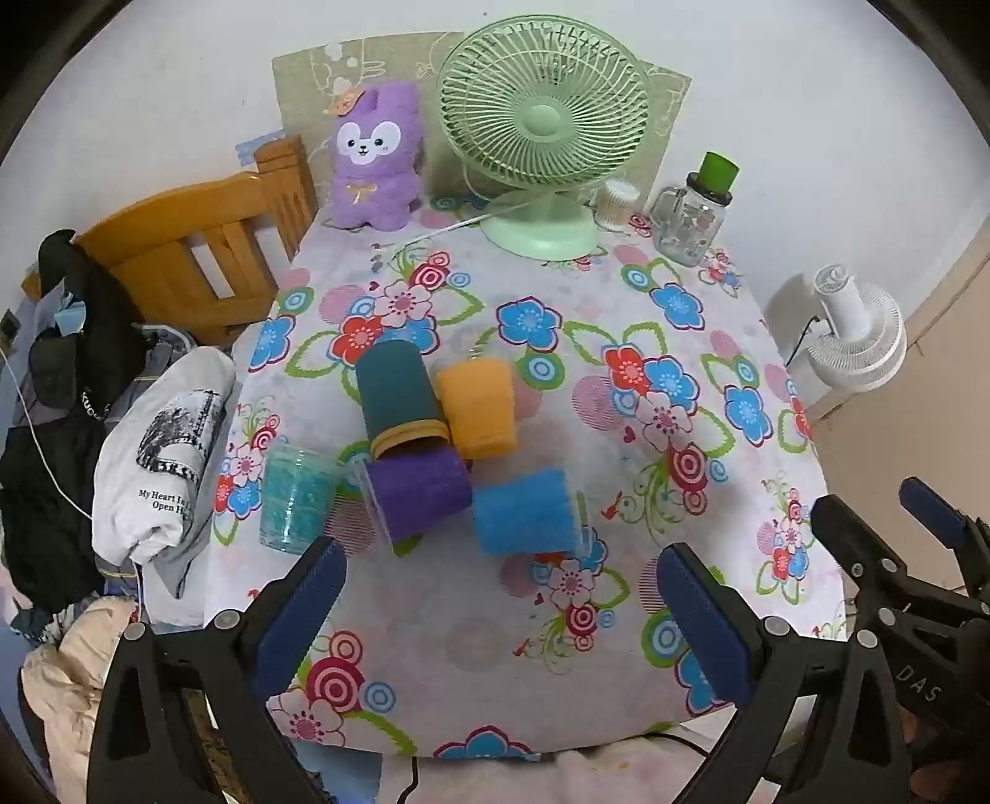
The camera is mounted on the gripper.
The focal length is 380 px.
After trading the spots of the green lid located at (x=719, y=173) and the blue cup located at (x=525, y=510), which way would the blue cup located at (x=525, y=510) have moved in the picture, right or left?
right

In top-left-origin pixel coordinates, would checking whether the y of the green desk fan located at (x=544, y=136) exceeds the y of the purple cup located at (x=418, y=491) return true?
no

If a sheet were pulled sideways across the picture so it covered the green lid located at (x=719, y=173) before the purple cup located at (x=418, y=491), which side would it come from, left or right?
right

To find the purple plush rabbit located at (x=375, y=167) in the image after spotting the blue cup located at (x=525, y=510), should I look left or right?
left

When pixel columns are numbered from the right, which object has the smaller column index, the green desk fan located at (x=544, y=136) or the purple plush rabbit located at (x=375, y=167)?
the green desk fan

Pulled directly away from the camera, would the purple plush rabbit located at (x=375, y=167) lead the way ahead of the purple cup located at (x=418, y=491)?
yes

